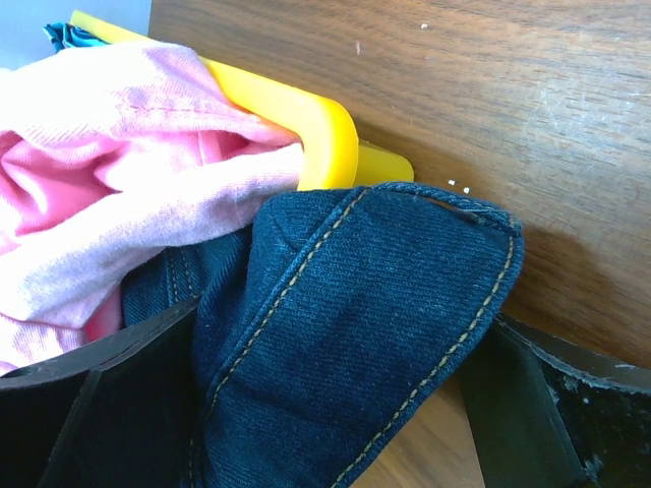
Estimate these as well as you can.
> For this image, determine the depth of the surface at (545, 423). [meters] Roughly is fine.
0.08 meters
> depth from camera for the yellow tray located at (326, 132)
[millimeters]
110 millimeters
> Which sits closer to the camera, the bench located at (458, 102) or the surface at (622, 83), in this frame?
the surface at (622, 83)
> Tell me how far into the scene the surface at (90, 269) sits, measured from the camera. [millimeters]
131 millimeters
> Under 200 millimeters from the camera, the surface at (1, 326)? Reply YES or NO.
YES
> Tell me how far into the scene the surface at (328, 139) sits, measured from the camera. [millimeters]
110 millimeters
